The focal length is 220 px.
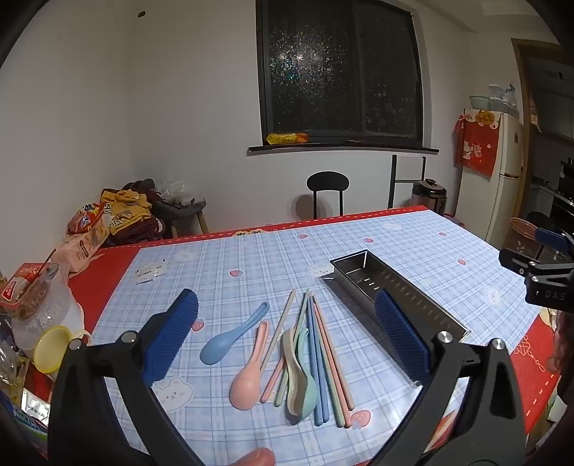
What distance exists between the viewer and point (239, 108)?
1141mm

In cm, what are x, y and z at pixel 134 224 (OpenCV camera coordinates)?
(-59.4, -2.0, 71.3)

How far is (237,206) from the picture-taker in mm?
1370

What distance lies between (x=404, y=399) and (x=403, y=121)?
1.923 m

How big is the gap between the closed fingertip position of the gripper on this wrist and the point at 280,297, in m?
0.283

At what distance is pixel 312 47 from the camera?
3.722 feet

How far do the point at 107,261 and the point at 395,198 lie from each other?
1.836m

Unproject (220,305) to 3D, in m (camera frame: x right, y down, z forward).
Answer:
(-0.123, 0.140, 0.383)

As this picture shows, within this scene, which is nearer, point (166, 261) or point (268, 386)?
point (268, 386)

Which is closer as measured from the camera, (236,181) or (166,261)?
(166,261)

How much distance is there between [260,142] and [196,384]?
1260 millimetres

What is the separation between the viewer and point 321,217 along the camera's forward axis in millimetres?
1498

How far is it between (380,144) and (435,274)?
4.167 ft

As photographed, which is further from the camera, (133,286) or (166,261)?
(166,261)

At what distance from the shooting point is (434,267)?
1.427ft

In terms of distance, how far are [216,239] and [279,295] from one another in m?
0.304

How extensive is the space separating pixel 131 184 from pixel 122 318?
0.931 meters

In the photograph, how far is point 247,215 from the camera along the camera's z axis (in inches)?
55.49

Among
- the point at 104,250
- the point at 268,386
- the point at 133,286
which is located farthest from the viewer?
the point at 104,250

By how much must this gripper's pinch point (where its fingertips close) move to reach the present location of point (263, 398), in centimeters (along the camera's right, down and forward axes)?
(-2.9, 17.5, 8.5)

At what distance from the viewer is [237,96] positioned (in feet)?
3.639

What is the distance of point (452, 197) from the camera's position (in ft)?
5.766

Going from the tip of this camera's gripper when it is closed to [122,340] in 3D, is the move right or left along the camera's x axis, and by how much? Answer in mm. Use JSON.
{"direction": "left", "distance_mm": 61}

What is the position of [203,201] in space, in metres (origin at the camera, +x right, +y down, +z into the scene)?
(-0.454, -0.157, 1.144)

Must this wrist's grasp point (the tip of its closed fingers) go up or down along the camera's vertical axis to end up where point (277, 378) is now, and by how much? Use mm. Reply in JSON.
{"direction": "down", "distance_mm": 163}

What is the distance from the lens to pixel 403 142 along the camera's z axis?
154.4 cm

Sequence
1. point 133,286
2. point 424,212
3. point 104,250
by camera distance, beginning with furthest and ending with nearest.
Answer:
point 424,212 > point 104,250 > point 133,286
